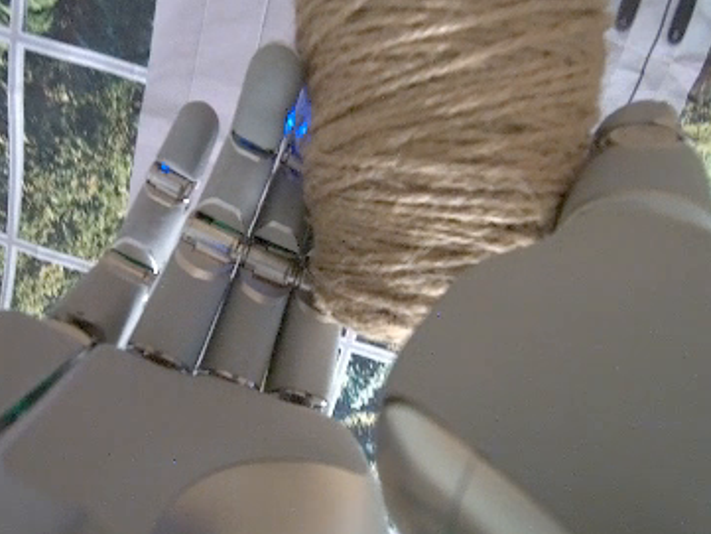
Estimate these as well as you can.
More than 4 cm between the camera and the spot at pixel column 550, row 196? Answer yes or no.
yes

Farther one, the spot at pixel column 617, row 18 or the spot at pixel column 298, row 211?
the spot at pixel column 617, row 18

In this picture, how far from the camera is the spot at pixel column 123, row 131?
41.8 cm

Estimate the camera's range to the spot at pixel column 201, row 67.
41.1 cm

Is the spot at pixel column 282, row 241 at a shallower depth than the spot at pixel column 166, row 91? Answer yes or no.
yes

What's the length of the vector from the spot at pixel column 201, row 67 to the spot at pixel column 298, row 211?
37.1 cm

